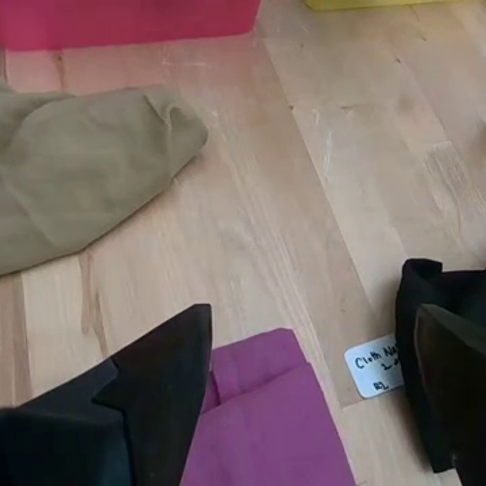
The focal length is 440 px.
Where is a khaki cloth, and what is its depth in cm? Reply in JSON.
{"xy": [7, 173], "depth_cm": 29.5}
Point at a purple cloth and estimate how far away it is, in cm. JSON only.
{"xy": [265, 443], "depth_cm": 24.2}
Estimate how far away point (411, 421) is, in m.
0.294
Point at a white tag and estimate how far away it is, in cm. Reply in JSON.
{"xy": [373, 357], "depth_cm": 30.9}
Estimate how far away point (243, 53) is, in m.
0.424
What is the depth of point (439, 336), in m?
0.091
